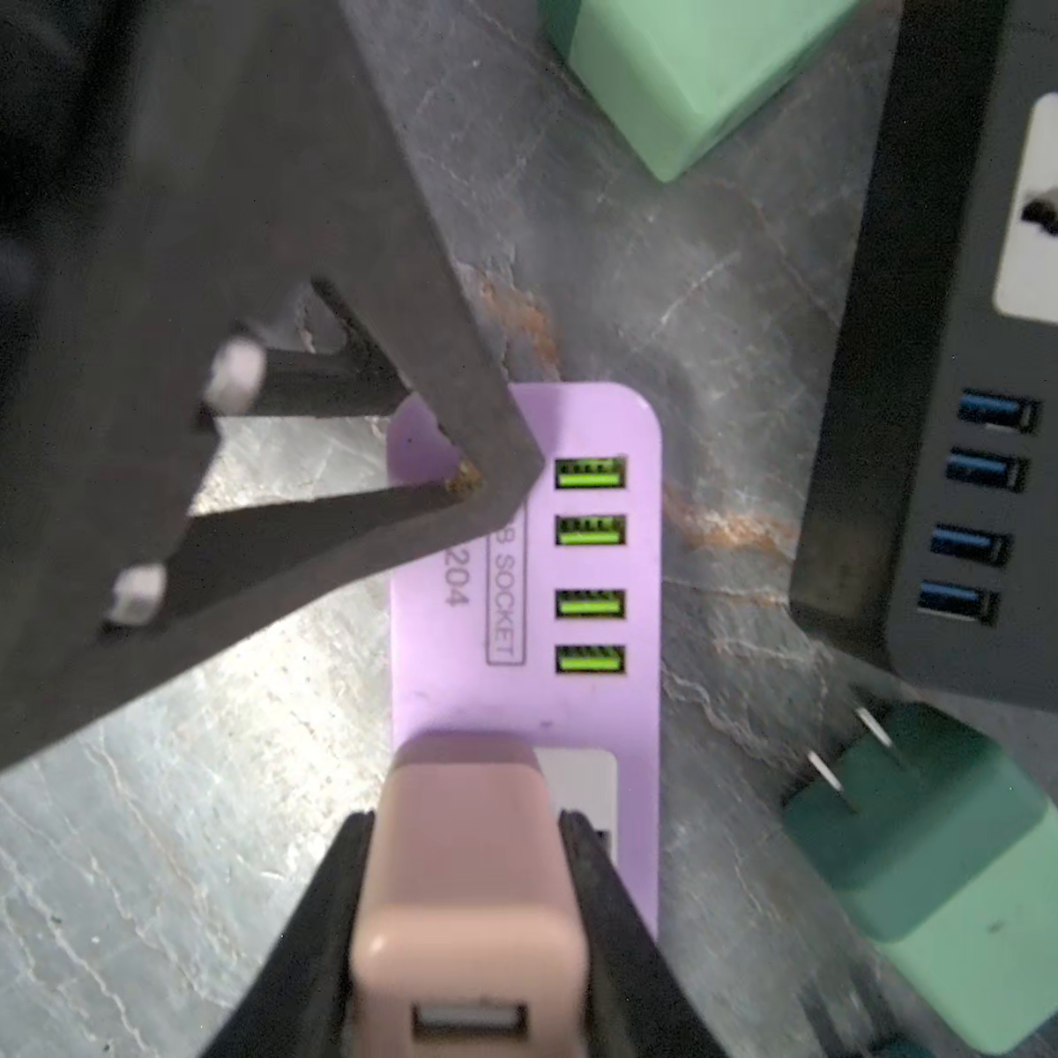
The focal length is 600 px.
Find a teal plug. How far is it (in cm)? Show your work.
Location: (954, 861)
Edge pixels: (868, 936), (1042, 791)
Size in the image = √((1042 − 868)² + (936 − 791)²) = 226 px
Physical size ≈ 4.0 cm
Distance from the camera = focal length × physical size / size in the image = 600 × 4.0 / 226 = 10.6 cm
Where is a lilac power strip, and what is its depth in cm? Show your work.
Location: (525, 614)
Edge pixels: (393, 656), (659, 658)
Size in the image = √((659 − 393)² + (658 − 656)²) = 266 px
Physical size ≈ 4.8 cm
Distance from the camera = focal length × physical size / size in the image = 600 × 4.8 / 266 = 10.8 cm
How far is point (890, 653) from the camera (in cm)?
10.4
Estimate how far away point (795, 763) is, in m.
0.14
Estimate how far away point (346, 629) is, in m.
0.14
